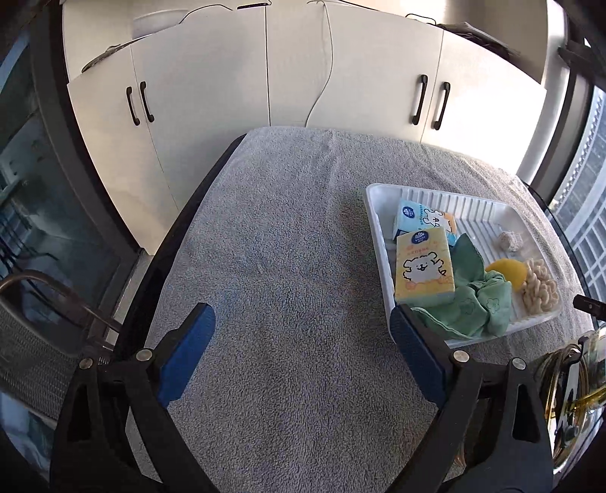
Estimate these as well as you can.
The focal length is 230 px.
Input: Quick one: depth of point (409, 220)? A rough figure will do.
Output: 9 inches.
Input: Can you tell how far point (144, 200) is from the camera? A rough figure will do.
Output: 30 inches.
Input: What's the range from the camera to point (202, 292)? A rough figure will do.
Output: 8 inches.
Input: Can you tell how far point (356, 222) is from the camera? A rough figure will do.
Output: 10 inches.
Input: which one closer to camera, point (236, 421) or point (219, 258)?
Output: Point (236, 421).
